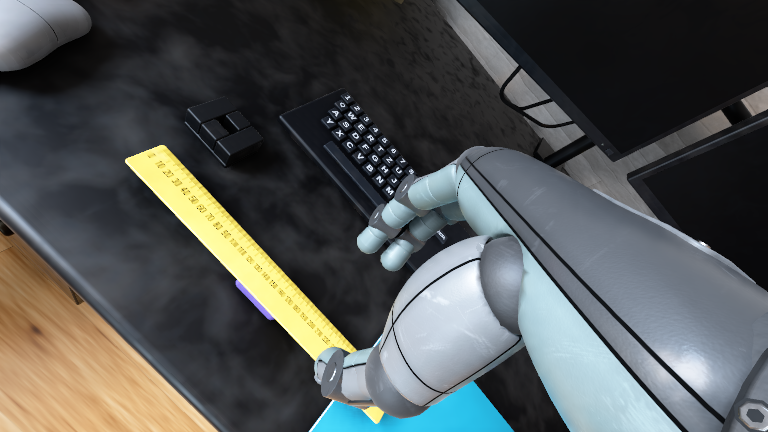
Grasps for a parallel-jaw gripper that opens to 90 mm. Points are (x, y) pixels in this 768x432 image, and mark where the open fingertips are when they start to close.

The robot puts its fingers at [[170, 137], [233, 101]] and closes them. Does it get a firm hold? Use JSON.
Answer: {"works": true}

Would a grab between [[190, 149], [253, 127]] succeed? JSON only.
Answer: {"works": true}

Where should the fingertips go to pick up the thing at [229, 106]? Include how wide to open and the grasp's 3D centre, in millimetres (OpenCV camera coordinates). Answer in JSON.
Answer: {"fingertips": [[200, 166], [261, 132]], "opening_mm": 83, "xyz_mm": [-159, -72, 349]}

